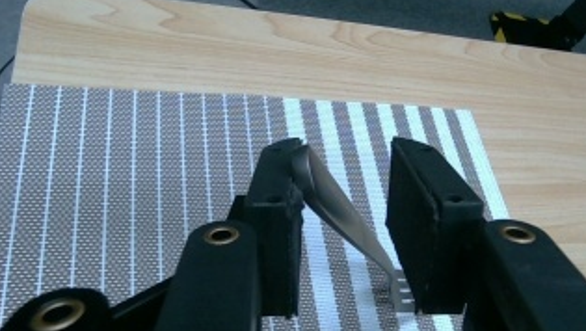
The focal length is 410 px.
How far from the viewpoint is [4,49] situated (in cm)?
97.9

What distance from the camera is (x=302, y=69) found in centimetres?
28.4

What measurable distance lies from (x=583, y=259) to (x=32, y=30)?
0.38 m

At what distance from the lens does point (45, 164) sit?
21.2cm

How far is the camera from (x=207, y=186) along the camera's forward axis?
226 mm

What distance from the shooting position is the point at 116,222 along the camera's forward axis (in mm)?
206

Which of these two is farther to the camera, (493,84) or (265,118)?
(493,84)

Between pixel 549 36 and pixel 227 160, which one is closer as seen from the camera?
pixel 227 160

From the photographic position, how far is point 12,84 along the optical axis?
9.00 inches

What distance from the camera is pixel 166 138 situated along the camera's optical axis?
23.4 centimetres

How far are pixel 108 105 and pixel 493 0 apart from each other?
1.73 metres

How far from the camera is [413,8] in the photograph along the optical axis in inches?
55.99

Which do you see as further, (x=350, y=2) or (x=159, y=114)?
(x=350, y=2)

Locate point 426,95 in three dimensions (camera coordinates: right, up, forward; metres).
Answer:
(0.102, 0.053, 0.303)

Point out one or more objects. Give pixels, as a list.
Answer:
- fork [346,220]

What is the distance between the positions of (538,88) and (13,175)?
38.6 centimetres

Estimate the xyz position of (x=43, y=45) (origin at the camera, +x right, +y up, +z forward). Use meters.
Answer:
(-0.142, 0.068, 0.245)

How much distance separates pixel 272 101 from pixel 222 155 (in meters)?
0.05
